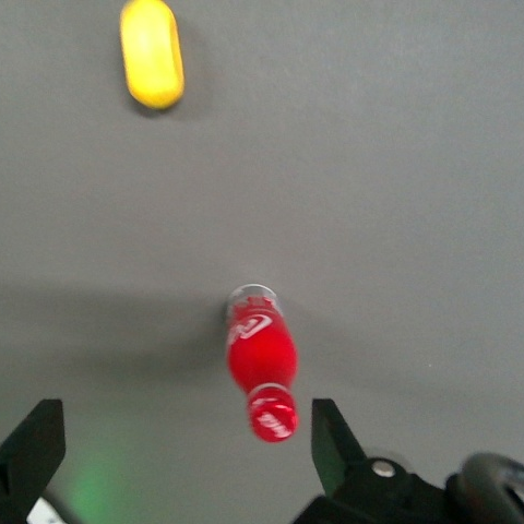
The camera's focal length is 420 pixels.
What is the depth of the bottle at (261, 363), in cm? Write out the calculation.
True size ≈ 4.7 cm
Edge pixels: (232, 373), (296, 352)
Apparent size = sqrt((296 - 232)^2 + (373 - 352)^2) = 67 px
Depth = focal length * true size / apparent size = 420 * 4.7 / 67 = 29.5 cm
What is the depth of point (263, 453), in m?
0.460
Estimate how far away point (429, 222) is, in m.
0.397
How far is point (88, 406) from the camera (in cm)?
44.7
